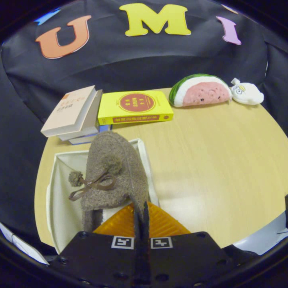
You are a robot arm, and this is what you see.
Input: Could you estimate how far the small white plush toy at pixel (246,92) is from the camera? Tell me briefly.
Output: 17 inches, roughly.
Input: If you measured straight from the plush watermelon slice at pixel (201,91) to the open storage box at pixel (60,200) with a ruler, what would you get? Tell me briefly.
Output: Straight line: 23 inches.
Input: Taking the light wooden table at pixel (227,160) as the closer one, how much farther is the yellow book at pixel (135,108)? Answer in a sentence.
Output: That's about 4 inches.
Input: Between pixel (200,193) and the plush watermelon slice at pixel (201,91), which is further from where the shot was taken? Answer in a sentence.
Output: That would be the plush watermelon slice at pixel (201,91).
Input: How far is the yellow book at pixel (135,108) away from pixel (212,63)? Tell me briefly.
Output: 25 inches
Input: Kindly provide the distance between pixel (160,217) and the small white plush toy at pixel (246,92). Tell me briefly.
Output: Roughly 27 inches in a straight line.
Input: From the camera, how far is the open storage box at pixel (60,200)? Tell me briefly.
Output: Somewhere near 8 inches.
